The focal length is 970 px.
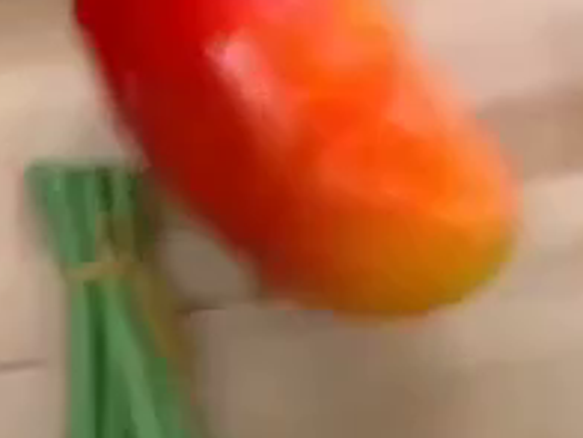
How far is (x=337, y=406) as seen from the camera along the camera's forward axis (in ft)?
0.81

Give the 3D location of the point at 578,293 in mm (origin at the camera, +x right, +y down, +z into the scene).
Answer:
(68, 19, 252)

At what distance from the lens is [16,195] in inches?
10.36

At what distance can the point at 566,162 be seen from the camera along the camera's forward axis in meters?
0.26

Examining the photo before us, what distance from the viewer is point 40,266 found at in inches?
10.16

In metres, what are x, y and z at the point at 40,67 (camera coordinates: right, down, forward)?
(-0.072, -0.044, 0.274)

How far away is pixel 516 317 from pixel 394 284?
0.04 m

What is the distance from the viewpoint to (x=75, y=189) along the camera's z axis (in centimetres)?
26.3

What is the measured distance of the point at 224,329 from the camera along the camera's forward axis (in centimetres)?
25.3

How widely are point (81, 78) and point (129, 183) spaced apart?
0.04m

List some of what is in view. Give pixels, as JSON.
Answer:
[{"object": "red-yellow pepper", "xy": [287, 84]}]

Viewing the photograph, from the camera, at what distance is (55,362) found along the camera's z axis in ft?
0.82

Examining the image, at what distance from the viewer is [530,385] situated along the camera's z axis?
0.25m
